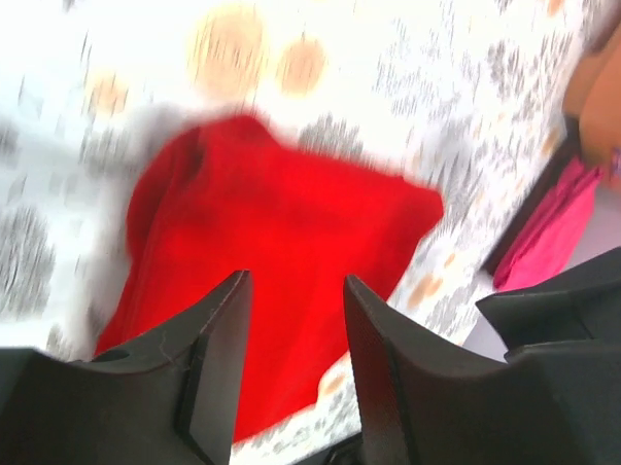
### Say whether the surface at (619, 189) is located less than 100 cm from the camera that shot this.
yes

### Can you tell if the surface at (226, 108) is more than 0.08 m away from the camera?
yes

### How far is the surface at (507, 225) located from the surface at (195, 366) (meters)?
0.585 m

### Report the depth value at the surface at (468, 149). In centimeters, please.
36.2 cm

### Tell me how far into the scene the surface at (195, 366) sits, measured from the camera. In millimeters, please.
71 mm

